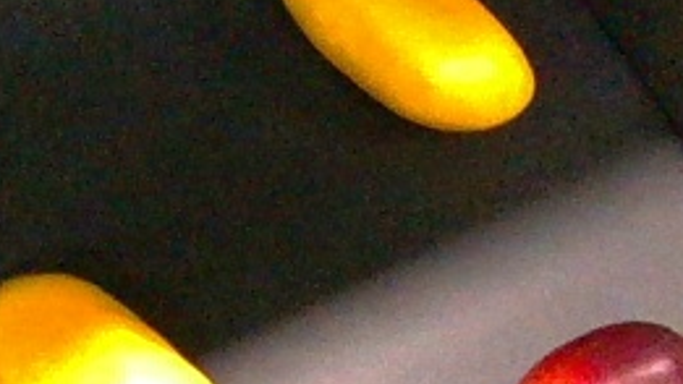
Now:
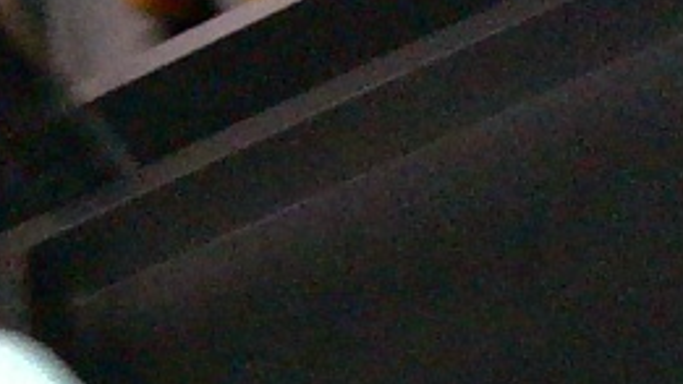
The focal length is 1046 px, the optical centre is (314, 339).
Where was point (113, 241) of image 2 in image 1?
out of view
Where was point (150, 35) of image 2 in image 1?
out of view
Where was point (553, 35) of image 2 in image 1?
out of view
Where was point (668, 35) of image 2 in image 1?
out of view
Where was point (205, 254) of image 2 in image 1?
out of view
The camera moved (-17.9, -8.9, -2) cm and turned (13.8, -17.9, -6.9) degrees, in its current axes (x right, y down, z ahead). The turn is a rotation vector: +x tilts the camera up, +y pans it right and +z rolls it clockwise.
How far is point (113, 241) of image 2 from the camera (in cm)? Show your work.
Same point in image 1: out of view, so can't triangulate
Estimated depth ~ 76.2 cm
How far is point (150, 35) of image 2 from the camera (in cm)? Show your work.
Same point in image 1: out of view, so can't triangulate
Estimated depth ~ 93.2 cm
